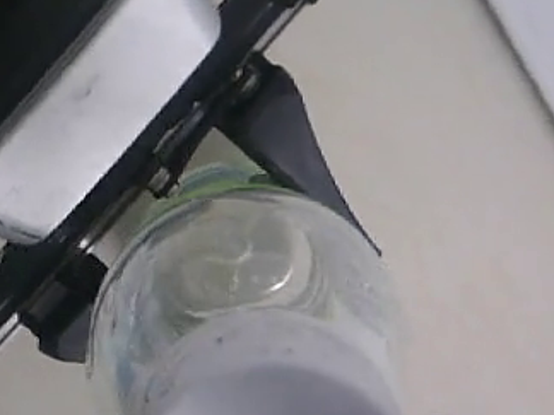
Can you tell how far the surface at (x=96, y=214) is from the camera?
26.4 cm or so.
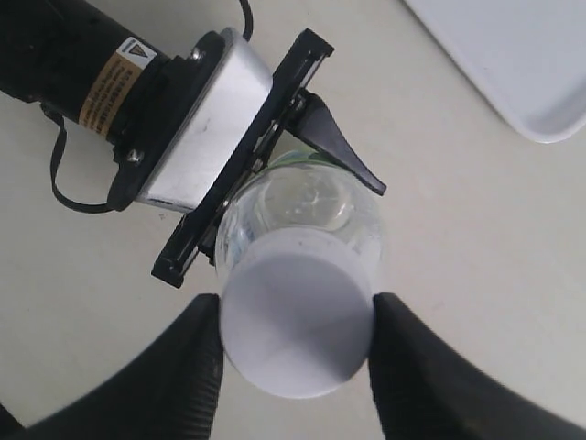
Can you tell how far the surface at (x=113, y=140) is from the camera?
24.9 cm or so.
